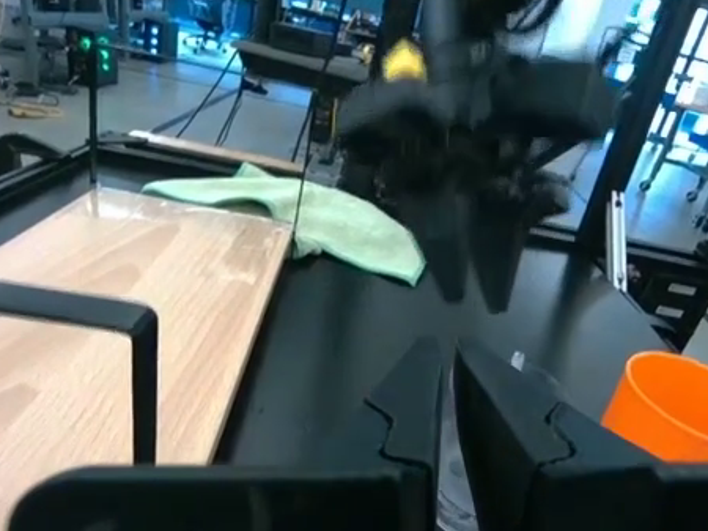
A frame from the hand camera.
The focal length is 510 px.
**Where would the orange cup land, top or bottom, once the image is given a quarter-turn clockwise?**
Bottom.

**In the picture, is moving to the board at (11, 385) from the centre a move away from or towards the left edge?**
Towards.

